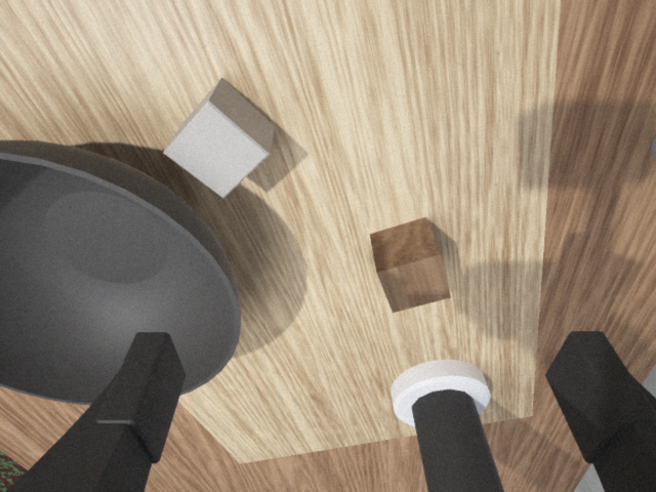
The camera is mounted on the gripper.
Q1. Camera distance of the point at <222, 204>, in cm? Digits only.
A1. 25.6

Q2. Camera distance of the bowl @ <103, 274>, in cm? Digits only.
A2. 28.4

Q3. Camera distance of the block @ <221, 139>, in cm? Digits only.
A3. 19.1

